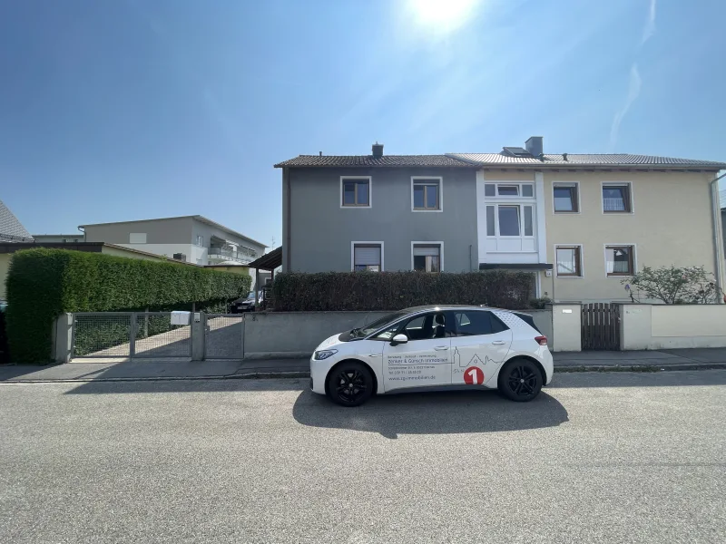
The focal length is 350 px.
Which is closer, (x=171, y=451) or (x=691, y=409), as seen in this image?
(x=171, y=451)

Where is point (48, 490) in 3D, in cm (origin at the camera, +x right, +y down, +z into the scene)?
(-282, 195, 314)

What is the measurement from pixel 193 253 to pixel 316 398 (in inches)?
1472

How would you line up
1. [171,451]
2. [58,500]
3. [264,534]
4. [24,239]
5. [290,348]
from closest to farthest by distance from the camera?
[264,534], [58,500], [171,451], [290,348], [24,239]

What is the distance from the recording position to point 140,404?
18.7 ft

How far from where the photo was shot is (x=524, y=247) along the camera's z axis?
55.4 feet

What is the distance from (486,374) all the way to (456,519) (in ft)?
10.6

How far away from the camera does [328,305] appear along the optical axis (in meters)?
9.70

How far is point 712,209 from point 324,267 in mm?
19165

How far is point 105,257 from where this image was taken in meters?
10.5

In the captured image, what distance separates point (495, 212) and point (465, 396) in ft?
42.5

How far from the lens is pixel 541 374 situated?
570cm

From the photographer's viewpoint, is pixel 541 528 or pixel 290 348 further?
pixel 290 348

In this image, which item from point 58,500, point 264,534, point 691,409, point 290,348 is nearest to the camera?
point 264,534

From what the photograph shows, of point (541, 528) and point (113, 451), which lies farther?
point (113, 451)

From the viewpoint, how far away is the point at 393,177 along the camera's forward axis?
16469 millimetres

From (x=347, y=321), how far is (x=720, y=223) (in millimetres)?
19726

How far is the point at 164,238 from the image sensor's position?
125ft

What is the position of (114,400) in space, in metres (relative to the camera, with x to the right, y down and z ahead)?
(-4.23, 2.19, 5.97)

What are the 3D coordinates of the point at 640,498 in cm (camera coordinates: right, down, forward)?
(232, 189, 293)

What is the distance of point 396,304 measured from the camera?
32.1ft

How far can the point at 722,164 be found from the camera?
16.7m

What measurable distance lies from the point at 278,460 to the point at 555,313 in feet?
28.0
